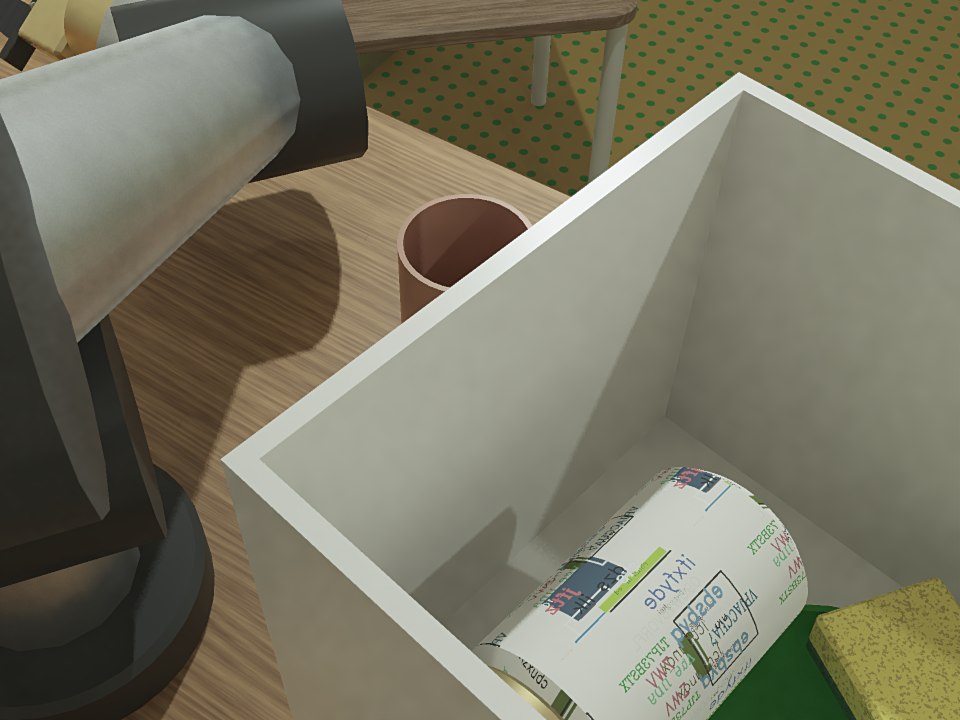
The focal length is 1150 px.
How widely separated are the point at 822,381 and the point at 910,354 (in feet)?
0.174

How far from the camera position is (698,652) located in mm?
408

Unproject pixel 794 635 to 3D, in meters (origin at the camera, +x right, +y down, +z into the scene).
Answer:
(0.137, 0.120, 0.501)

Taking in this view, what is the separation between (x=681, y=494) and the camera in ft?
1.455

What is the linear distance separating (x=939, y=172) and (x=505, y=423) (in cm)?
179.2

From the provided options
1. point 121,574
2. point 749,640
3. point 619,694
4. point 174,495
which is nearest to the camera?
point 619,694

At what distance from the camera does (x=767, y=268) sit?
0.500 meters

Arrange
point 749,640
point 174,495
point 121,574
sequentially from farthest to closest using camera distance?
point 174,495 > point 121,574 > point 749,640

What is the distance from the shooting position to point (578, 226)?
411 millimetres

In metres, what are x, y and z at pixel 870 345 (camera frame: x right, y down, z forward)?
(0.164, -0.006, 0.483)

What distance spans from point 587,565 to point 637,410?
0.166m

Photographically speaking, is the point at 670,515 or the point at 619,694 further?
the point at 670,515

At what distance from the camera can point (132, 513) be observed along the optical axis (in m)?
0.427

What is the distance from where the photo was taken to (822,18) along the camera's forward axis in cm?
231.2

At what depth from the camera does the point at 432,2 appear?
1532mm

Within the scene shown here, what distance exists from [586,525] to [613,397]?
7.5 centimetres

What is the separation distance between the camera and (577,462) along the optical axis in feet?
1.825

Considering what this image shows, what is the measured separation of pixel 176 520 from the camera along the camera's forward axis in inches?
21.19

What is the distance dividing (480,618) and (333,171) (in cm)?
32.9

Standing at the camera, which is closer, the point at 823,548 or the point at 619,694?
the point at 619,694

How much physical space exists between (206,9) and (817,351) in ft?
1.158

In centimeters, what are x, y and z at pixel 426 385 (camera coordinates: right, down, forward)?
(-1.8, 0.9, 39.3)
